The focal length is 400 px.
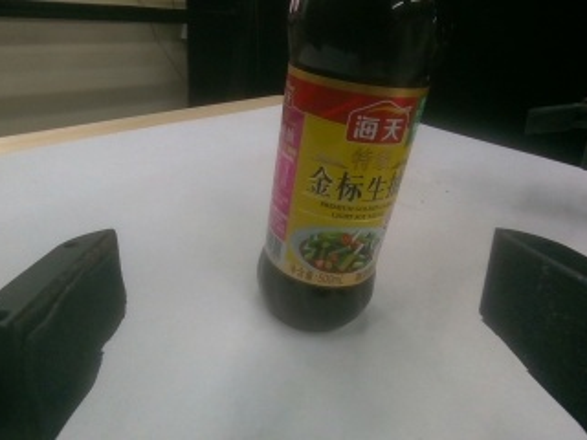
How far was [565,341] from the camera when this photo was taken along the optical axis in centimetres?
7.4

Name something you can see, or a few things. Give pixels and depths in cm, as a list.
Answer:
- bottle (338, 173): 17.0 cm

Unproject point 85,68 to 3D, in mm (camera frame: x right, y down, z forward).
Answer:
(-767, -558, 1405)

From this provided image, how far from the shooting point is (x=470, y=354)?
9.03 inches

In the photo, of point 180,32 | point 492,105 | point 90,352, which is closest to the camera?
point 90,352

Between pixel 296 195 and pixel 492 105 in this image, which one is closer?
pixel 296 195

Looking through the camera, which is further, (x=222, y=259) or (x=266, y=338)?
(x=222, y=259)

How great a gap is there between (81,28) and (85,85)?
0.659 ft

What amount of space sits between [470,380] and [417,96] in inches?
5.86

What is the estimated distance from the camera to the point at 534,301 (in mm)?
82

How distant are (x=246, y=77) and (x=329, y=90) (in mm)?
1302

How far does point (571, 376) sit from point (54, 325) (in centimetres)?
8.9

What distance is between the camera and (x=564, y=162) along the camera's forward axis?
60.4cm

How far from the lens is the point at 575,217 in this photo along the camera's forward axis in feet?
1.334

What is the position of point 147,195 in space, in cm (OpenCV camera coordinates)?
(-12.3, -2.1, 32.8)

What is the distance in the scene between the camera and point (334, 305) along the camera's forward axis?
20.4 cm

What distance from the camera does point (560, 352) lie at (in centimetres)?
7.6

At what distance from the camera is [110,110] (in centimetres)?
157.8
